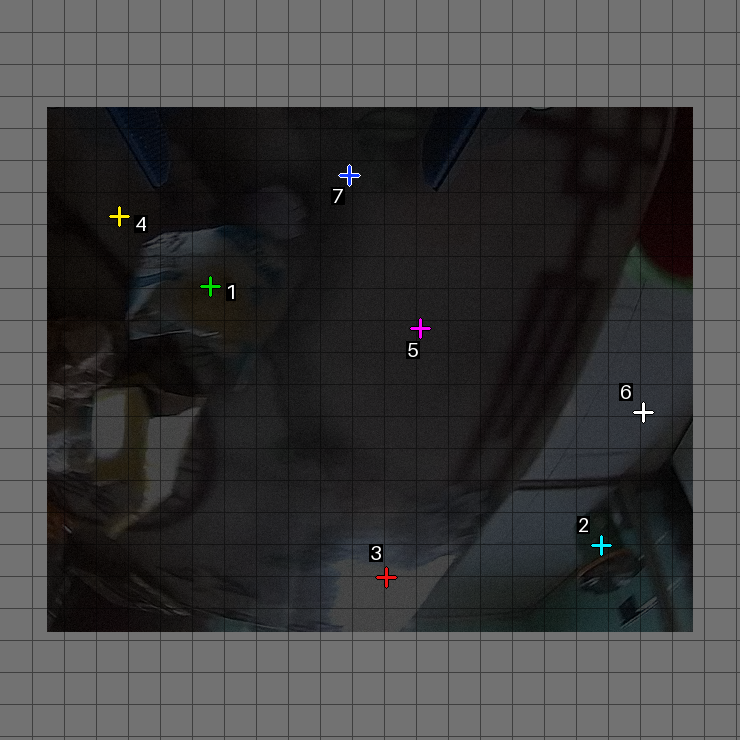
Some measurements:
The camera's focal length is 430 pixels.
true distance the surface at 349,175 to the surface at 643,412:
154.6 centimetres.
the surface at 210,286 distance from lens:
21.3 centimetres.
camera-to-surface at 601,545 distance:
153.8 centimetres.
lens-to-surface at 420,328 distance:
23.9 centimetres.
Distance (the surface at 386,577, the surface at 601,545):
158.4 centimetres.
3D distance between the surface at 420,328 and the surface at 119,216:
18.1 centimetres.
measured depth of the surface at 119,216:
19.7 centimetres.
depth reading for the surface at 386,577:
42.7 centimetres.
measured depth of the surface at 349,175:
18.8 centimetres.
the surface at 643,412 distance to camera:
132.7 centimetres.
